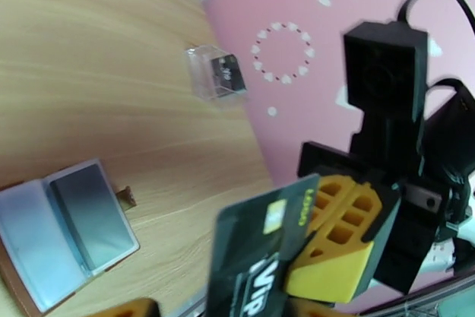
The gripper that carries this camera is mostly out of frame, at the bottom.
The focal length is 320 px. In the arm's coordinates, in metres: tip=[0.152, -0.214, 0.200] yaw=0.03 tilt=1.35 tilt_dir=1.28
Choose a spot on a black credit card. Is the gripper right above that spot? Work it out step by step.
Black credit card: pixel (260, 231)
Where the gripper would land: (211, 313)
Offset right in the picture ≈ -0.001 m
Offset up in the picture ≈ 0.024 m
Picture right, in the arm's axes = (cos(yaw), sin(yaw)) = (cos(0.03), sin(0.03)) = (1.000, 0.030)
Picture up, in the arm's axes = (-sin(yaw), cos(yaw)) = (-0.030, 1.000)
Move = offset right × picture right + offset up × picture up = -0.001 × (1.000, 0.030) + 0.024 × (-0.030, 1.000) = (-0.002, 0.024) m
Goal = tip + move = (0.152, -0.214) + (-0.002, 0.024) = (0.150, -0.190) m
Distance to move = √((-0.002)² + 0.024²) = 0.024 m
Lined up (within 0.02 m)? 0.024 ≥ 0.02, so no
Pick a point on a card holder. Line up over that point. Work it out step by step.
Card holder: pixel (57, 229)
Where the gripper would land: (211, 313)
Offset right in the picture ≈ 0.022 m, after correcting for the viewing angle (in raw pixels, the point is left of the landing spot)
Offset up in the picture ≈ 0.085 m
Picture right, in the arm's axes = (cos(yaw), sin(yaw)) = (cos(0.03), sin(0.03)) = (1.000, 0.030)
Picture up, in the arm's axes = (-sin(yaw), cos(yaw)) = (-0.030, 1.000)
Move = offset right × picture right + offset up × picture up = 0.022 × (1.000, 0.030) + 0.085 × (-0.030, 1.000) = (0.019, 0.086) m
Goal = tip + move = (0.152, -0.214) + (0.019, 0.086) = (0.171, -0.128) m
Distance to move = √(0.019² + 0.086²) = 0.088 m
Already lined up (within 0.02 m)? 0.088 ≥ 0.02, so no
